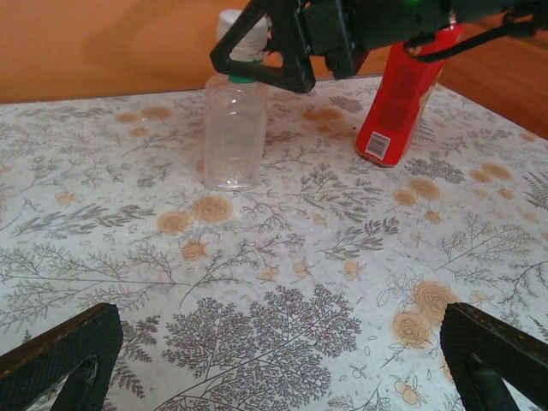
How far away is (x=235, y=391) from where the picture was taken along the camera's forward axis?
20.8 cm

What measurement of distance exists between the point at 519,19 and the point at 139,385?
1.026 ft

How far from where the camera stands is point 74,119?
1.348 ft

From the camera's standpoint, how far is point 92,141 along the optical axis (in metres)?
0.383

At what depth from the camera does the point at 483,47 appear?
0.685m

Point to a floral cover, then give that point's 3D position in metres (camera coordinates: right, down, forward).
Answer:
(282,257), at (0.007, 0.046, 0.296)

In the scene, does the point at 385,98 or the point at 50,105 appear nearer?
the point at 385,98

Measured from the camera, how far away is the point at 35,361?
0.065 metres

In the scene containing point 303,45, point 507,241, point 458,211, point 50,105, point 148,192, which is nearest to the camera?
point 303,45

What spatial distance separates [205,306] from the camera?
24.9 cm

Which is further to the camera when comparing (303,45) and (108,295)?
(108,295)

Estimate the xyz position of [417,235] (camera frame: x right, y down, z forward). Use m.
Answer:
(0.147, 0.032, 0.343)

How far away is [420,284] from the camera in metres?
0.294

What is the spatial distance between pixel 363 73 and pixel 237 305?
64.7 centimetres

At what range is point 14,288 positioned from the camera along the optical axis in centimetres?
23.7

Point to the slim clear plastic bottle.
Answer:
(233, 128)

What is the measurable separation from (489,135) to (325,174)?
0.348 metres

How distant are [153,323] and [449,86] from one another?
2.622ft

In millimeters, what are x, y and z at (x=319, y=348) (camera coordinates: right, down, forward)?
(32, 102, 237)
